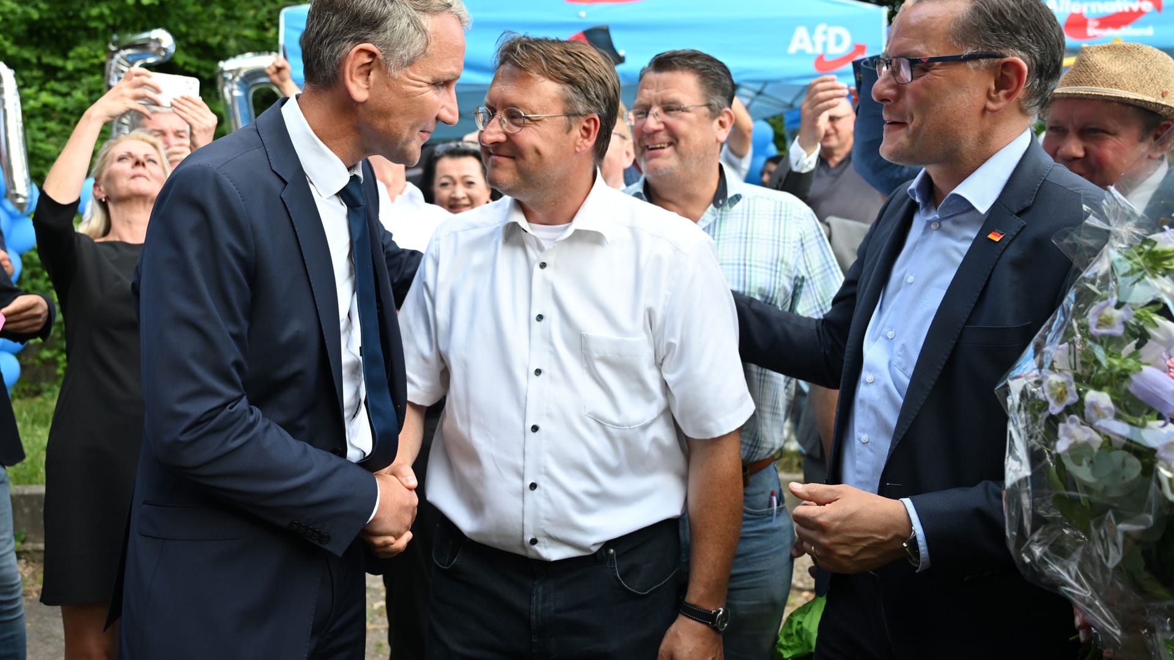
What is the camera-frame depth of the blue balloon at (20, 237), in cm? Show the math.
Opposite edges: (11, 219), (25, 252)
Real size across the line of sight ≈ 15.7 cm
Apparent size = √((25 − 11)² + (252 − 219)²) = 36 px
Focal length ≈ 1040 px
Distance from the camera = focal length × real size ÷ apparent size = 1040 × 15.7 ÷ 36 = 453.6 cm
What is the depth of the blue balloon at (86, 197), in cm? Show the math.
Opposite edges: (89, 176), (83, 213)
Real size across the line of sight ≈ 16.0 cm
Apparent size = √((89 − 83)² + (213 − 176)²) = 37 px
Distance from the camera = focal length × real size ÷ apparent size = 1040 × 16.0 ÷ 37 = 449.7 cm
